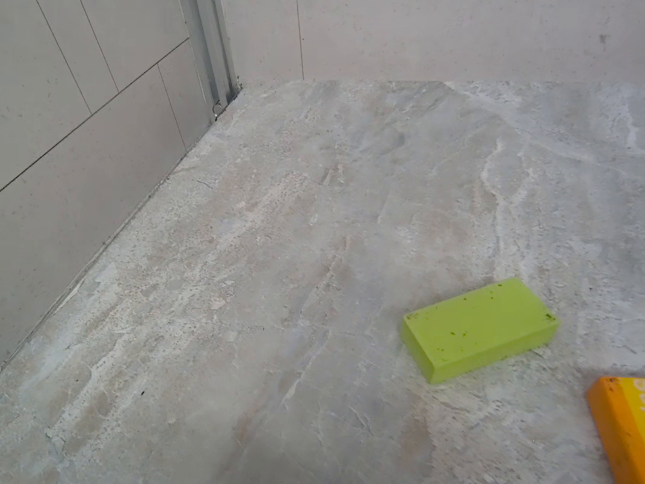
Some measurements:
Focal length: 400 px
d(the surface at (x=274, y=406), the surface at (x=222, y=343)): 4.7cm.
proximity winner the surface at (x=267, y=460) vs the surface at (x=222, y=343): The surface at (x=267, y=460).
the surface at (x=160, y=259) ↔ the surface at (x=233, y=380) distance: 10.8cm.
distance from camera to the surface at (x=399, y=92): 40.1cm.
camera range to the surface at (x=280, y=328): 21.7cm.
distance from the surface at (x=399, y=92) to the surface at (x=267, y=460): 33.0cm.
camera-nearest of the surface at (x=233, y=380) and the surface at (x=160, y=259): The surface at (x=233, y=380).
